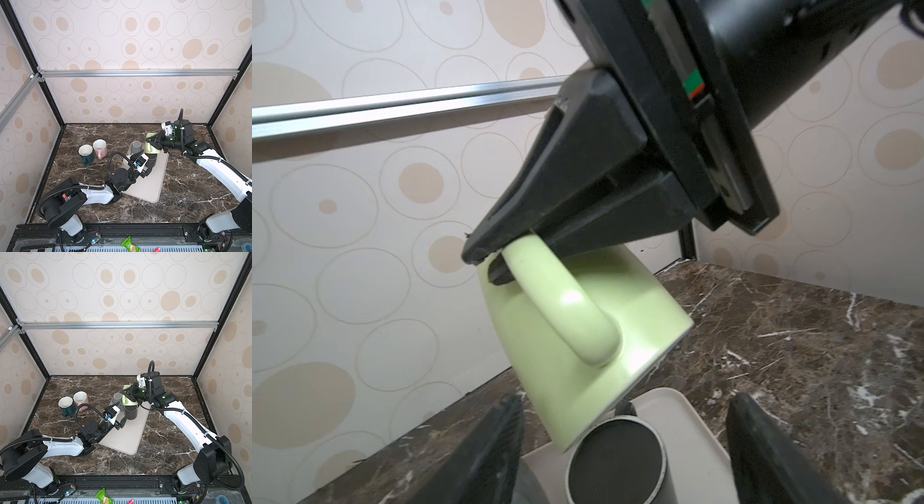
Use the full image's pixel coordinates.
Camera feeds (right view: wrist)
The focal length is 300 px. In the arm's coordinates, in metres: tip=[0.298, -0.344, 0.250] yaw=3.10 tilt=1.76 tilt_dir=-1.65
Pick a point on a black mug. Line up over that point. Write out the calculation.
Black mug: pixel (617, 458)
Spot straight below the gripper: (622, 413)
Error right in the picture ≈ -0.032 m
Error up in the picture ≈ 0.107 m (measured in the arm's xy plane; from this camera angle, the point appears below the landing spot)
Picture right, in the arm's axes = (cos(yaw), sin(yaw)) = (cos(3.10), sin(3.10)) = (-0.999, 0.042)
Picture up, in the arm's axes = (-sin(yaw), cos(yaw)) = (-0.042, -0.999)
Move = error right * picture right + error up * picture up = -0.032 * (-0.999, 0.042) + 0.107 * (-0.042, -0.999) = (0.027, -0.108) m
Target = tip + move = (0.298, -0.344) + (0.027, -0.108) = (0.325, -0.452) m
Distance to move = sqrt(0.027^2 + (-0.108)^2) = 0.111 m
Lined up already (within 0.02 m)? 0.111 >= 0.02, so no
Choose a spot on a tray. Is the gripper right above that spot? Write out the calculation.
Tray: pixel (668, 399)
Spot straight below the gripper: (622, 413)
Error right in the picture ≈ 0.014 m
Error up in the picture ≈ 0.247 m
Picture right, in the arm's axes = (cos(yaw), sin(yaw)) = (cos(3.10), sin(3.10)) = (-0.999, 0.042)
Picture up, in the arm's axes = (-sin(yaw), cos(yaw)) = (-0.042, -0.999)
Move = error right * picture right + error up * picture up = 0.014 * (-0.999, 0.042) + 0.247 * (-0.042, -0.999) = (-0.024, -0.246) m
Target = tip + move = (0.298, -0.344) + (-0.024, -0.246) = (0.274, -0.590) m
Distance to move = sqrt((-0.024)^2 + (-0.246)^2) = 0.247 m
Lined up (within 0.02 m)? 0.247 >= 0.02, so no
